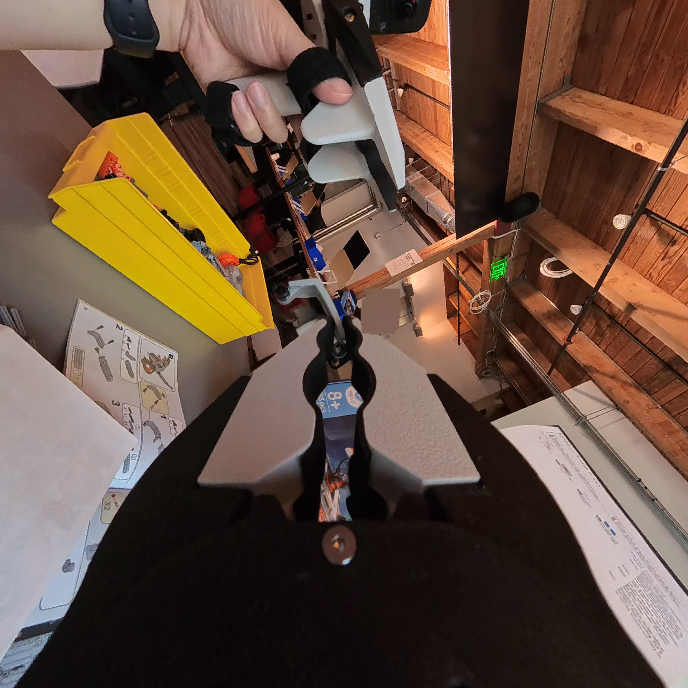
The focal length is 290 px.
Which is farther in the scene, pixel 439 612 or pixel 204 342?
pixel 204 342

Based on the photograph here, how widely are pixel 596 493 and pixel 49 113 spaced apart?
0.945 metres

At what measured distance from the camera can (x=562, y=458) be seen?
0.470m

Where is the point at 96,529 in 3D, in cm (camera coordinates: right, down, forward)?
(-18.3, 13.7, 21.3)

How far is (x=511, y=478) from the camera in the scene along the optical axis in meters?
0.065

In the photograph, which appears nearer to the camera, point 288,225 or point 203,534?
point 203,534

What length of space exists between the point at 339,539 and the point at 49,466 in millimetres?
237

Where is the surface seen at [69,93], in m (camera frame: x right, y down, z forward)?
(-1.295, -1.183, 1.362)

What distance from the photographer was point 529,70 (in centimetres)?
238.2

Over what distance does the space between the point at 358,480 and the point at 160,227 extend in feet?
1.191

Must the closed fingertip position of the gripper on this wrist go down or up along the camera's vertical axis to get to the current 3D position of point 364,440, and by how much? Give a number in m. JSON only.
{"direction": "down", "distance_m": 0.038}

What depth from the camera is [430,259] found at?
3722mm

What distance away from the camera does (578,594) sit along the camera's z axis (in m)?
0.047

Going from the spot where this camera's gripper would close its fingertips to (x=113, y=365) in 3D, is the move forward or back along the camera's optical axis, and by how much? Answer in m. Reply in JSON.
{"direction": "forward", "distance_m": 0.139}

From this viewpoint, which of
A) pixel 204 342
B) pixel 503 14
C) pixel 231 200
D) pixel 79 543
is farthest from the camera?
pixel 231 200

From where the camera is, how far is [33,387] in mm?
197

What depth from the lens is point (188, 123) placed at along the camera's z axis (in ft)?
11.239

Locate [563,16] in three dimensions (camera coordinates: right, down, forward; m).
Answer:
(1.650, -2.465, 2.174)

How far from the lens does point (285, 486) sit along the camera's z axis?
0.223 ft

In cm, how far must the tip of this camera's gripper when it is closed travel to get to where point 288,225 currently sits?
346.8

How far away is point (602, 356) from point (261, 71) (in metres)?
4.749

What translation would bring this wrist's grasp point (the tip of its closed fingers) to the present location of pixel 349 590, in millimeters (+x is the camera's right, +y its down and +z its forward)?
(3, 52, -108)

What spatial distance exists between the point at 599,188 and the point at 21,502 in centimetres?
396.8

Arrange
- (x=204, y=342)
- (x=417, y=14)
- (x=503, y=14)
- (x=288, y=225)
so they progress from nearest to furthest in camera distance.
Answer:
1. (x=417, y=14)
2. (x=204, y=342)
3. (x=503, y=14)
4. (x=288, y=225)

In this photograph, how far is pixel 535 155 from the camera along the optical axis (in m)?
2.987

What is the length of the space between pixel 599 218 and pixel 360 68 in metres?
3.834

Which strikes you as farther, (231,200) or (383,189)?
(231,200)
